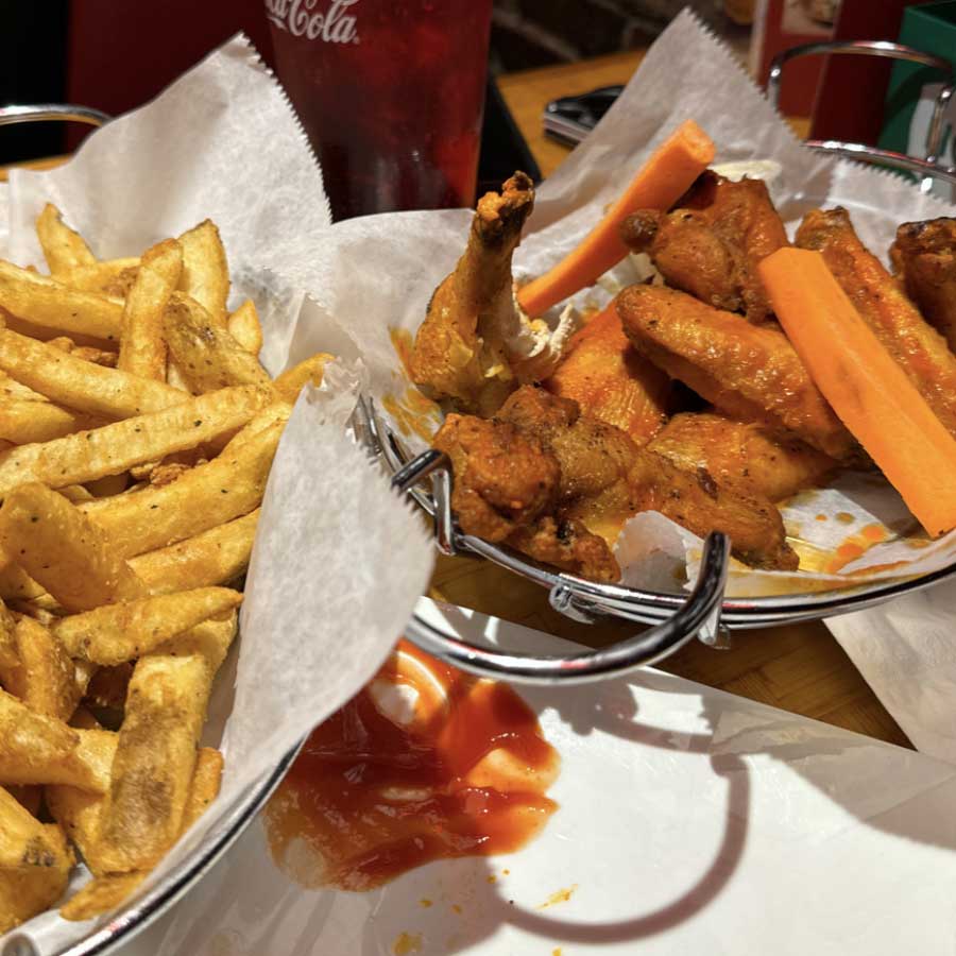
Along the camera's viewing axis, the orange carrot stick near (635, 197) is 47.9 centimetres out.
Edge to edge, the chicken wing flat near (595, 488) spans 3.9 centimetres.
The french fry near (154, 761) has a width of 1.7 centimetres.
In reality, the orange carrot stick near (635, 197) is 1.4 centimetres wide.
In terms of distance to the camera, between the french fry near (154, 761) and the seasoned fries near (149, 311) the larger belongs to the seasoned fries.
Measured from the camera, the chicken wing flat near (595, 488) is 39.8 centimetres away.
